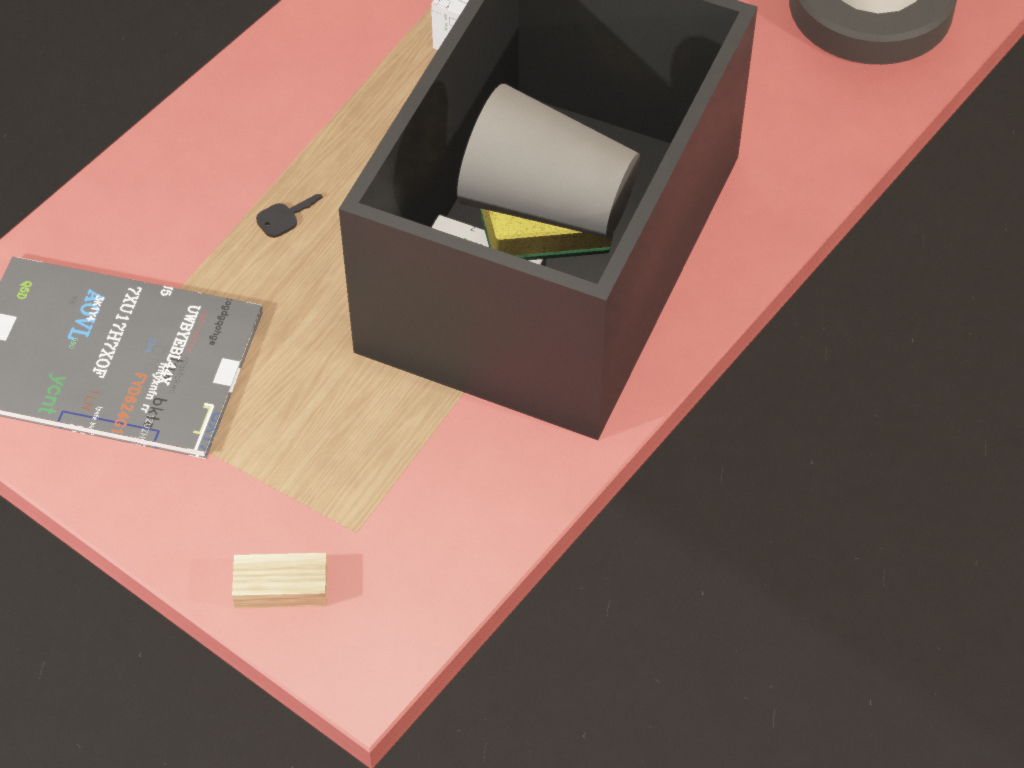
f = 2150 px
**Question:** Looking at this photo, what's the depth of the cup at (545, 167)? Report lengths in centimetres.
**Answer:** 150 centimetres

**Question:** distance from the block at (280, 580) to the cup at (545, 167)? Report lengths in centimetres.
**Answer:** 34 centimetres

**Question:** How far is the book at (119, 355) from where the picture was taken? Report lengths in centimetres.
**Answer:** 161 centimetres

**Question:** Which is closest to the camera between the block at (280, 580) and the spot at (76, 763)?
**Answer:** The block at (280, 580)

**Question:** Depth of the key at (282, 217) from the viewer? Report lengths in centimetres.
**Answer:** 170 centimetres

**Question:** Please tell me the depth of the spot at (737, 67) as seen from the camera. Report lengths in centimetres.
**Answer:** 160 centimetres

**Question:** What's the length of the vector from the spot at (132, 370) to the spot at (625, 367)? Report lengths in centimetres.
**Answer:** 37 centimetres

